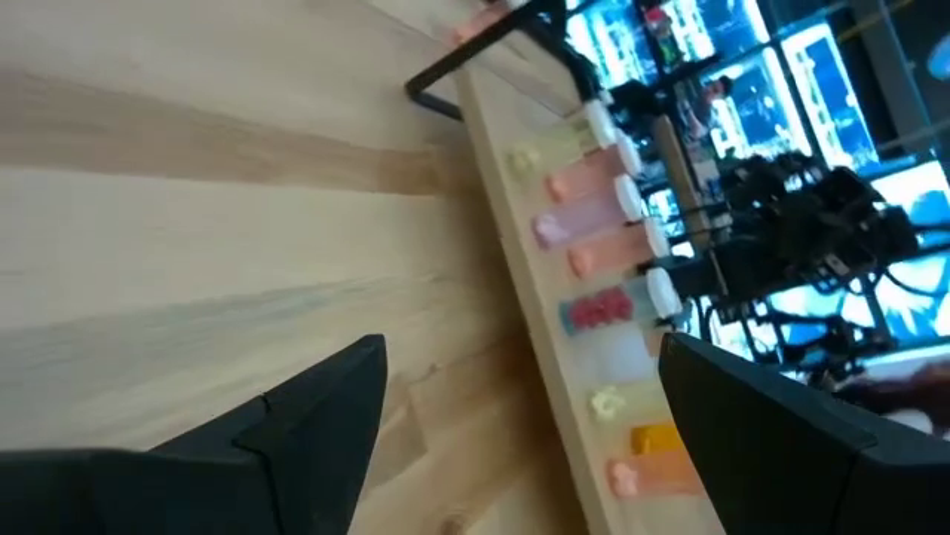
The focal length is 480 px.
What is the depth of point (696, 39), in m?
3.549
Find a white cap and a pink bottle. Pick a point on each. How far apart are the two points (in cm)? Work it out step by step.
White cap: pixel (661, 289), depth ≈ 25.9 cm
Pink bottle: pixel (601, 210), depth ≈ 27.5 cm
Difference in the image plane ≈ 5.3 cm
Depth difference = 27.5 - 25.9 = 1.6 cm
Total distance = √(difference in the image plane² + depth difference²) = √(5.3² + 1.6²) = 5.5 cm
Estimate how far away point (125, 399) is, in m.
0.133
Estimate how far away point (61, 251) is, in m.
0.131
